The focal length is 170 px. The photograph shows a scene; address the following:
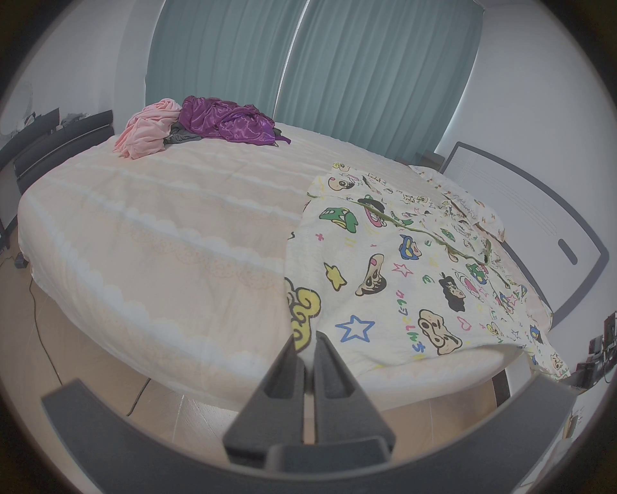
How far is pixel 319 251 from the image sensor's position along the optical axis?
0.134 meters

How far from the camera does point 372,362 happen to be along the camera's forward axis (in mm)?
88

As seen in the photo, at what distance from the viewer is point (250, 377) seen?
0.083m

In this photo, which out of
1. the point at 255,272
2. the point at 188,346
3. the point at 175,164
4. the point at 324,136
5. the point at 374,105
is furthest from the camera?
the point at 374,105

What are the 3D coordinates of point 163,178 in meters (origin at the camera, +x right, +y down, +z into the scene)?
(-0.214, -0.102, 0.188)

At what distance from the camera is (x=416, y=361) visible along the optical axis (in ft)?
0.308

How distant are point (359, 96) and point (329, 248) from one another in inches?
67.14

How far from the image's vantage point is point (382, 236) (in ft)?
0.613

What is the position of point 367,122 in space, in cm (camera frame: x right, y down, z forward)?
(55.2, -115.4, 126.9)

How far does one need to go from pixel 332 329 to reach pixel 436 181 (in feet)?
3.860

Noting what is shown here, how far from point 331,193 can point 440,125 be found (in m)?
1.980

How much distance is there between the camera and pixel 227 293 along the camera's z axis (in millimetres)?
107

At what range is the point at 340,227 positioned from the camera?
16.2 centimetres

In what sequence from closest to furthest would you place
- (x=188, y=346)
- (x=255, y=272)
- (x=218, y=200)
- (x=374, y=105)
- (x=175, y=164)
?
1. (x=188, y=346)
2. (x=255, y=272)
3. (x=218, y=200)
4. (x=175, y=164)
5. (x=374, y=105)

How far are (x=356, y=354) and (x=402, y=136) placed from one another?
1938 mm

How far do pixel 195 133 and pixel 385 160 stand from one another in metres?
1.078

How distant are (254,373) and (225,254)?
90 millimetres

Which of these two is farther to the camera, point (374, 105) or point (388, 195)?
point (374, 105)

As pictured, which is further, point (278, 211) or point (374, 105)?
point (374, 105)

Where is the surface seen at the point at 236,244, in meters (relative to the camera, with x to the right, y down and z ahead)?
(-0.062, -0.002, 0.138)

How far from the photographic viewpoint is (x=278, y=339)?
97 millimetres

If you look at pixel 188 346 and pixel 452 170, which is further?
pixel 452 170

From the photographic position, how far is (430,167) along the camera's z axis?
1285 millimetres
